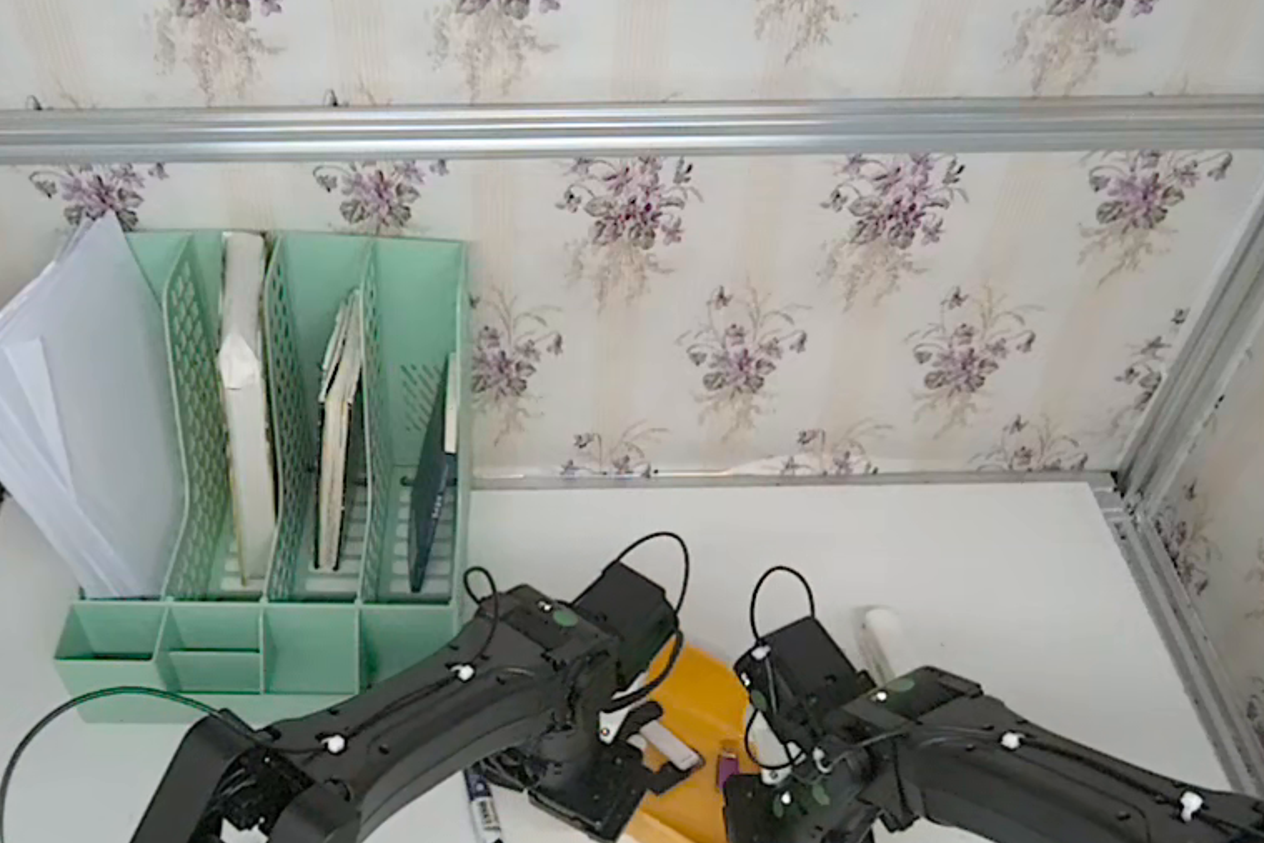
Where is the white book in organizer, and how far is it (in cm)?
(253, 538), 107.5 cm
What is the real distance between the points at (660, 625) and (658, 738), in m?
0.25
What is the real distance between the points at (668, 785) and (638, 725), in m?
0.06
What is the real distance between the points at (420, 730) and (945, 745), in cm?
27.3
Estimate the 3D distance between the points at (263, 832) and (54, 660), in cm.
48.4
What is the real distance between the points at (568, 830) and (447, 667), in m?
0.26
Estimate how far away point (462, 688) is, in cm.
63.7
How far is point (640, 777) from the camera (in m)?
0.87
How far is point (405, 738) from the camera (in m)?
0.60
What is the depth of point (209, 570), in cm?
114.8
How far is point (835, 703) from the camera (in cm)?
74.4
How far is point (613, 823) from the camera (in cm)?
85.0
